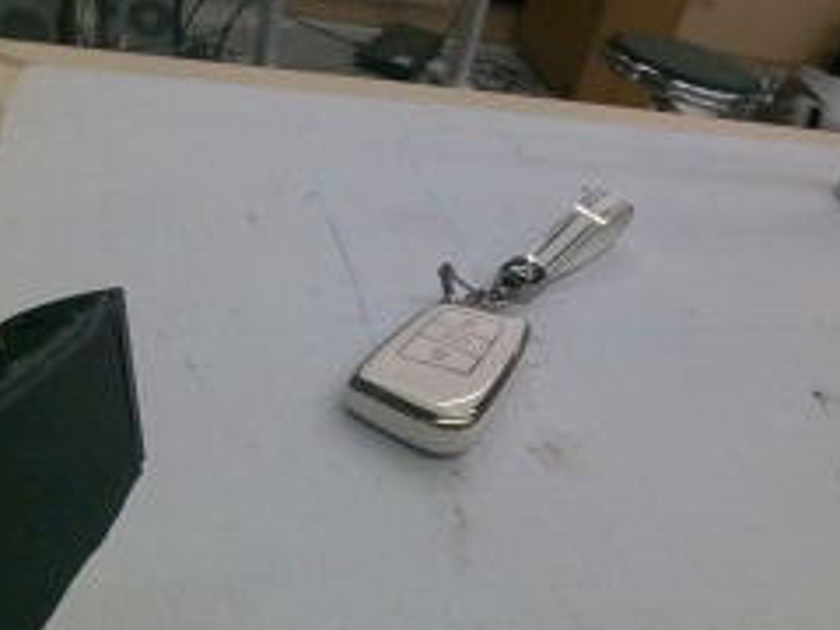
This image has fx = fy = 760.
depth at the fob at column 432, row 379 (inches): 8.8
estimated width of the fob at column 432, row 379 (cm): 3.9
